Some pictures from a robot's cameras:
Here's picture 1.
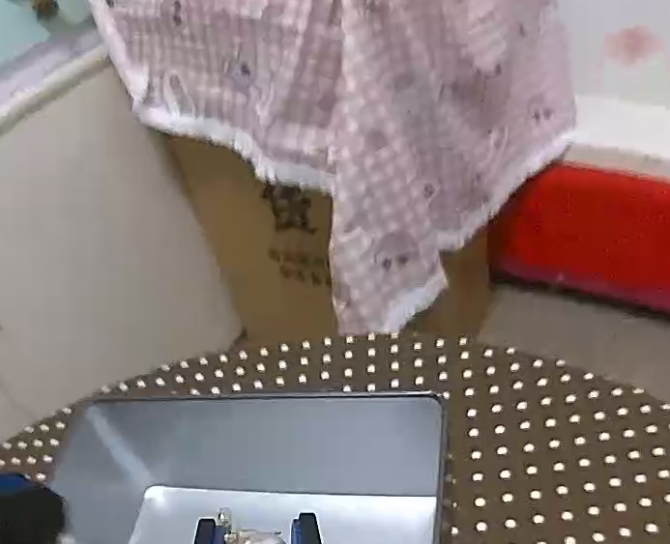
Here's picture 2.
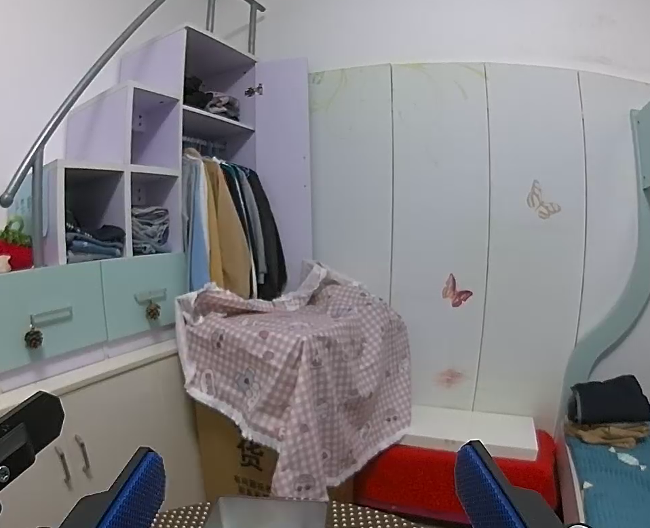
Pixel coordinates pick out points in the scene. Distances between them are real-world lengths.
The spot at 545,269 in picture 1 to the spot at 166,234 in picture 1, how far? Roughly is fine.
roughly 80cm
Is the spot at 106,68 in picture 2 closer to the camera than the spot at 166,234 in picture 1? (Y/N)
N
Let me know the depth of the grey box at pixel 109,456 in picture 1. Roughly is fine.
roughly 23cm
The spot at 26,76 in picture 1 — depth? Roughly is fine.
roughly 90cm
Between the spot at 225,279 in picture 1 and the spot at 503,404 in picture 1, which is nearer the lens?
the spot at 503,404 in picture 1
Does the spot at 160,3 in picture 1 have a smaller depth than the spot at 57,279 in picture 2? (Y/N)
Y
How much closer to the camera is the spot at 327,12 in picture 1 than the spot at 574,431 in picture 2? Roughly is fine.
53cm
